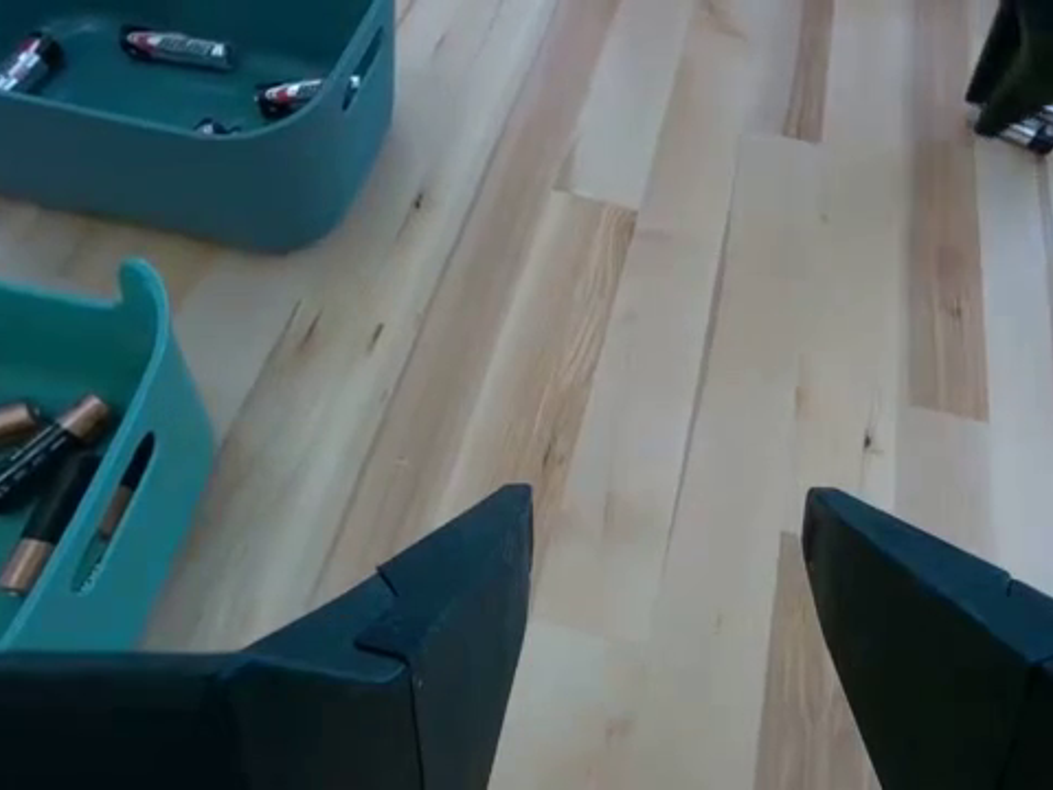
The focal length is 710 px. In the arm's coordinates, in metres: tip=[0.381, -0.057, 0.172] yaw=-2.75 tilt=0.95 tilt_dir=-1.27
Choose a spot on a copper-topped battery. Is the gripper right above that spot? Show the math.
Copper-topped battery: pixel (12, 483)
Going straight down, the gripper lands at: (582, 724)
Error right in the image: about -0.198 m
Error up in the image: about 0.068 m
Image right, in the arm's axes = (cos(yaw), sin(yaw)) = (cos(-2.75), sin(-2.75)) = (-0.924, -0.382)
Image up, in the arm's axes = (-sin(yaw), cos(yaw)) = (0.382, -0.924)
Move = error right * image right + error up * image up = -0.198 * (-0.924, -0.382) + 0.068 * (0.382, -0.924) = (0.209, 0.013) m
New position = tip + move = (0.381, -0.057) + (0.209, 0.013) = (0.590, -0.044) m
Distance to move = sqrt(0.209^2 + 0.013^2) = 0.209 m
Lined up (within 0.02 m)? 0.209 >= 0.02, so no
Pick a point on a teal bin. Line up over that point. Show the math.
Teal bin: pixel (55, 347)
Going straight down, the gripper lands at: (582, 724)
Error right in the image: about -0.196 m
Error up in the image: about 0.115 m
Image right, in the arm's axes = (cos(yaw), sin(yaw)) = (cos(-2.75), sin(-2.75)) = (-0.924, -0.382)
Image up, in the arm's axes = (-sin(yaw), cos(yaw)) = (0.382, -0.924)
Move = error right * image right + error up * image up = -0.196 * (-0.924, -0.382) + 0.115 * (0.382, -0.924) = (0.225, -0.031) m
New position = tip + move = (0.381, -0.057) + (0.225, -0.031) = (0.606, -0.088) m
Distance to move = sqrt(0.225^2 + (-0.031)^2) = 0.227 m
Already lined up (within 0.02 m)? 0.227 >= 0.02, so no
